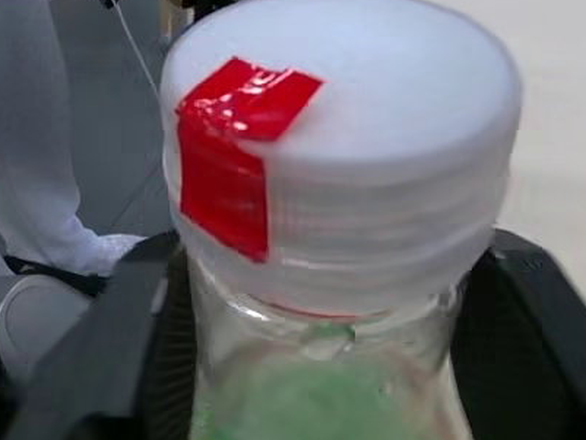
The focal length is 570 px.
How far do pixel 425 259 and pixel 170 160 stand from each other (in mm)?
31

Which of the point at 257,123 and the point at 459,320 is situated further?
the point at 459,320

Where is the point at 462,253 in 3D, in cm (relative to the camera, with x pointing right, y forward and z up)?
(2.0, 6.8, -0.4)

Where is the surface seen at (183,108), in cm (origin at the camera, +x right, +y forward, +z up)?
(-1.2, 5.9, 1.2)

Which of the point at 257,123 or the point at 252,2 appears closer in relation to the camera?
the point at 257,123

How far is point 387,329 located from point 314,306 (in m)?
0.01

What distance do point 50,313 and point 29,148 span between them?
0.58 meters

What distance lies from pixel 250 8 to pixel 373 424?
6.2 cm

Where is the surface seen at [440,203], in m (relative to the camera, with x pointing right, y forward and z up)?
(0.015, 0.061, 0.002)

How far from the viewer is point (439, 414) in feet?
0.30

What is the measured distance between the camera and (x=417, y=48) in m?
0.06

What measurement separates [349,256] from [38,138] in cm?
94.9

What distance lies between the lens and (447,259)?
0.07 meters

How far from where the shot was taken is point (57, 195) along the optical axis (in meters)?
1.01

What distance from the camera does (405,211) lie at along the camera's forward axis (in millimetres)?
60

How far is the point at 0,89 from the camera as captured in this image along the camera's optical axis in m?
0.80

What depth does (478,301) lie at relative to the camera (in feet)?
0.25

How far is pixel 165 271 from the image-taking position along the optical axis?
0.07 metres

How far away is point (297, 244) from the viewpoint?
6.1cm

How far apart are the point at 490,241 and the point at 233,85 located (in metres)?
0.04
